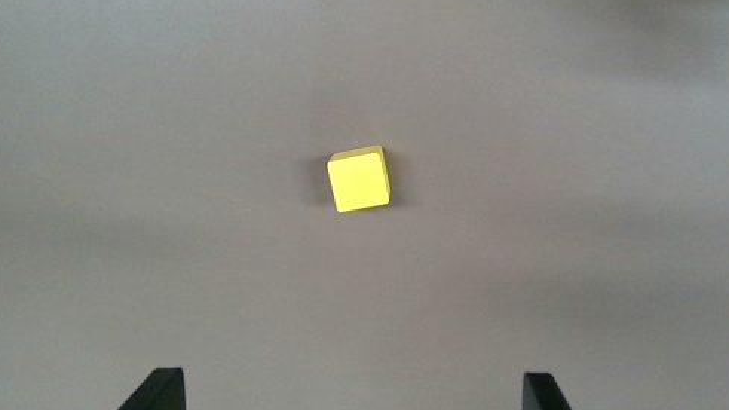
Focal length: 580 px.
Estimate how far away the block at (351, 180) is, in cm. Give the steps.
Physical size ≈ 5.3 cm
Edges: (330, 184), (387, 174)
Apparent size = √((387 - 330)² + (184 - 174)²) = 58 px
Depth = focal length · physical size / apparent size = 580 · 5.3 / 58 = 53.0 cm
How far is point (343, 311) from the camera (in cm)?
61.0
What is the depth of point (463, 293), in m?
0.604
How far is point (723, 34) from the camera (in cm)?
54.3
